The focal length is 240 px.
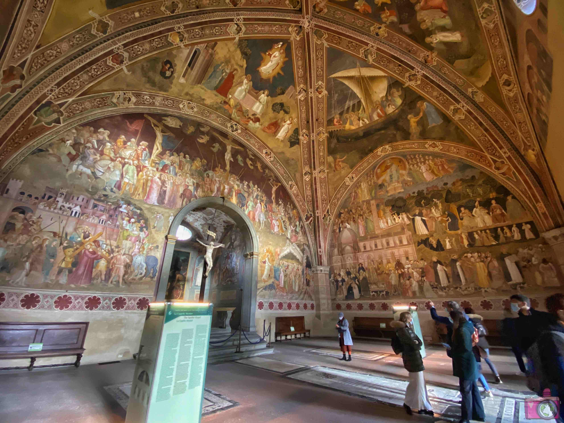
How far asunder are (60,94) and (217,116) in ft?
16.9

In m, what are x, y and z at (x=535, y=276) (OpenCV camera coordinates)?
(8.56, 2.21, 8.17)

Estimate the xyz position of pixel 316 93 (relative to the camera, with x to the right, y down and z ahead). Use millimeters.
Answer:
(1506, -5080, 10414)

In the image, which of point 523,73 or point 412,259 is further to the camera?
point 412,259

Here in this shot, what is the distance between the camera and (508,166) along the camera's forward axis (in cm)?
881

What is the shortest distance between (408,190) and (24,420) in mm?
12917

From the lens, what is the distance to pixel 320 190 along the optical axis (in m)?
13.2

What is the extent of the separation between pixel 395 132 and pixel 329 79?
3924mm

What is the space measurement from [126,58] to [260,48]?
433cm

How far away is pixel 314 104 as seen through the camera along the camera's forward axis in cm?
1073

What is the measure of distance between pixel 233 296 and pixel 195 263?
175 inches

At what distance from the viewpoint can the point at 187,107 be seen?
9641mm

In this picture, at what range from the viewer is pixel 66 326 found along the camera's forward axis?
584 cm

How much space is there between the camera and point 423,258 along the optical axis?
34.3 ft

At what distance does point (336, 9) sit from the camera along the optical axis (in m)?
8.08

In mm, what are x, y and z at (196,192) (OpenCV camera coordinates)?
(-3346, -752, 9438)

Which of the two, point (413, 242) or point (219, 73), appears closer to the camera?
point (219, 73)

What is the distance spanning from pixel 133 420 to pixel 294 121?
1106cm

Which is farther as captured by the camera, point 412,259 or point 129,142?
point 412,259

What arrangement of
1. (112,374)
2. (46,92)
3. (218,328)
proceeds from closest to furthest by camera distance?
1. (112,374)
2. (46,92)
3. (218,328)

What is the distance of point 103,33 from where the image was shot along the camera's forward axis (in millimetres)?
6441

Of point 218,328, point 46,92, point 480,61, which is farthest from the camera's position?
point 218,328

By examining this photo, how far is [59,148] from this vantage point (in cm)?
670
